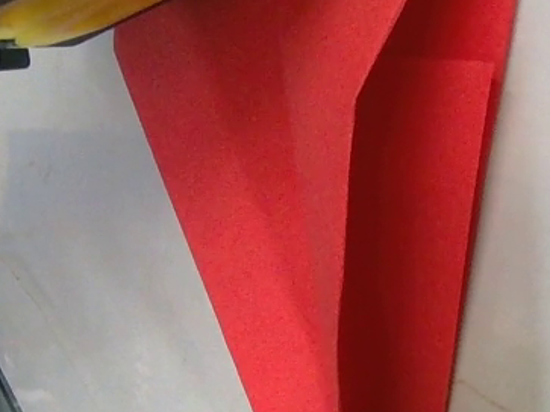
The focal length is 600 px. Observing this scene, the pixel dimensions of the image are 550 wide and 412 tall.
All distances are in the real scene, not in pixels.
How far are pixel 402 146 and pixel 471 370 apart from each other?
3.3cm

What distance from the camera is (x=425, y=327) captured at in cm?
8.3

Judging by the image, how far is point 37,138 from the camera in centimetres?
21.3

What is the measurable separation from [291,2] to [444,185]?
41 millimetres

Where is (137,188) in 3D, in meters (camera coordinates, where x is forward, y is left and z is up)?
(0.157, 0.035, 0.004)

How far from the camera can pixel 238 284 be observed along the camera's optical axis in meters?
0.120

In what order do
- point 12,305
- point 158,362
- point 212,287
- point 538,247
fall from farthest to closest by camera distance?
point 12,305 > point 158,362 > point 212,287 > point 538,247

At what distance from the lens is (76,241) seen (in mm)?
191

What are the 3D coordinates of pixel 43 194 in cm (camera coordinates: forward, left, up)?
(21.3, 7.8, 0.3)

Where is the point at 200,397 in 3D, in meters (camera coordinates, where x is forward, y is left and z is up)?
(0.138, 0.017, -0.044)

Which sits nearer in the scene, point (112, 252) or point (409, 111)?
point (409, 111)

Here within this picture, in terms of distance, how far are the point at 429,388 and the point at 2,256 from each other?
0.723 ft

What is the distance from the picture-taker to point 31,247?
0.227 meters

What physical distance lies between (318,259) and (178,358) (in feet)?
0.199

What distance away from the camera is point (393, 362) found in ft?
0.287

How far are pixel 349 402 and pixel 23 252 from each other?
179 millimetres

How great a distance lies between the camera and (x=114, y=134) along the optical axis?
16.5 centimetres

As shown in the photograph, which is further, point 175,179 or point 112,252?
point 112,252

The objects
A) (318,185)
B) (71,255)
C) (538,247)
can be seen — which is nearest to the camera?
(538,247)

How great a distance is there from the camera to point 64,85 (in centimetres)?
19.1

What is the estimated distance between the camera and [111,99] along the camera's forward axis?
16.5 centimetres

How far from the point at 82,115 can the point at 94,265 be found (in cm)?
4.4

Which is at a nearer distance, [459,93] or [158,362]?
[459,93]
